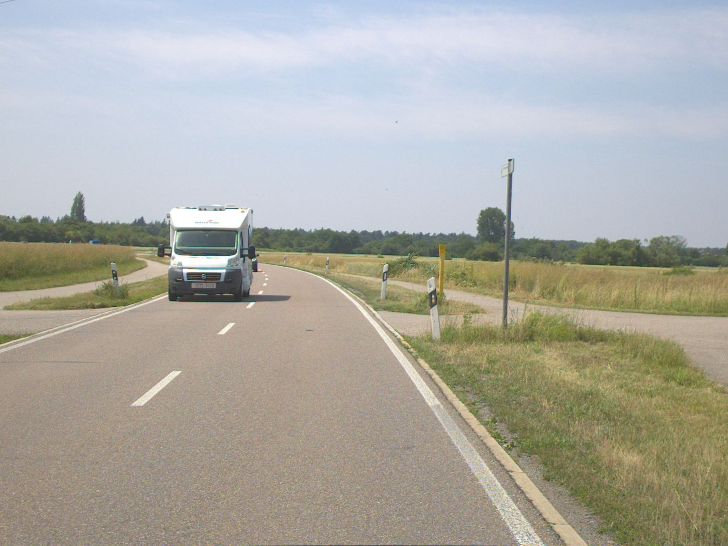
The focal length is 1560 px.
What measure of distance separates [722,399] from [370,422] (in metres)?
4.57

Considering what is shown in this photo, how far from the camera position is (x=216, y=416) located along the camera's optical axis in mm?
13947

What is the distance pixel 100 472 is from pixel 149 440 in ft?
5.82

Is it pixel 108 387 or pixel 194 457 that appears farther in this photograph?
pixel 108 387

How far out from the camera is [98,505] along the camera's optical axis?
910 cm

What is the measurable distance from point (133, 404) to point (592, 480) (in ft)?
19.4

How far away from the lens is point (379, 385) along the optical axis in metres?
17.0

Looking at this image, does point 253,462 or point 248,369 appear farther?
point 248,369

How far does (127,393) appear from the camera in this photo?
1600 centimetres

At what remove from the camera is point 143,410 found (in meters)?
14.4

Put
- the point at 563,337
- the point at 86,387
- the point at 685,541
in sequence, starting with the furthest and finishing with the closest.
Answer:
the point at 563,337 > the point at 86,387 > the point at 685,541

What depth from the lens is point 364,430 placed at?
12873mm

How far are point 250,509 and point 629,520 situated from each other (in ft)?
7.09

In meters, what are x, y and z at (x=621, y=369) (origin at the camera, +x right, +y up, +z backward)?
(3.35, -1.25, -20.28)

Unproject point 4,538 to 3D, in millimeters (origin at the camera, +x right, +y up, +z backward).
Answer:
(-1863, -1370, -8084)

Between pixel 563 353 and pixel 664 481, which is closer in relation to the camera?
pixel 664 481

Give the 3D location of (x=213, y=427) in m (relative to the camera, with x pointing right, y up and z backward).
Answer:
(-1.27, -1.29, -13.11)

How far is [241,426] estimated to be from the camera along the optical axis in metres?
13.0

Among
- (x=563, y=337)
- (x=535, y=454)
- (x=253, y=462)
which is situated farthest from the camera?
(x=563, y=337)

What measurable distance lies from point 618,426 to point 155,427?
400 centimetres

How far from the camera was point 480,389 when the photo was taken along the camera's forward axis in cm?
1692

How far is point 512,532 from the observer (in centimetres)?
830

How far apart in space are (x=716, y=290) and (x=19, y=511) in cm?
3974
